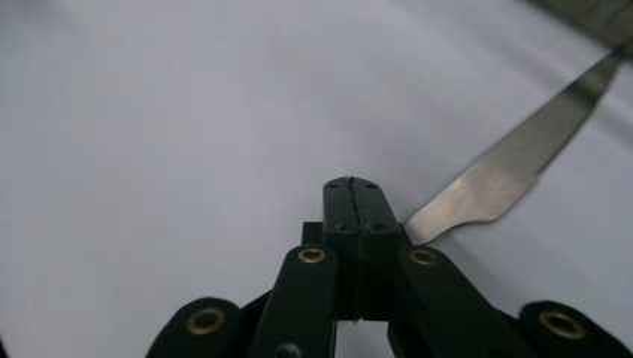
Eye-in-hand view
Q1. depth from camera for the knife blade near (515,152)
(a) 23 centimeters
(b) 7 centimeters
(c) 13 centimeters
(d) 4 centimeters
A1. c

Q2. How far is point (472,242) from me, looking through this camera?
(a) 26 centimeters
(b) 12 centimeters
A2. b

Q3. From where this photo was taken, how far away is point (230,334)?
(a) 5 centimeters
(b) 10 centimeters
A3. a

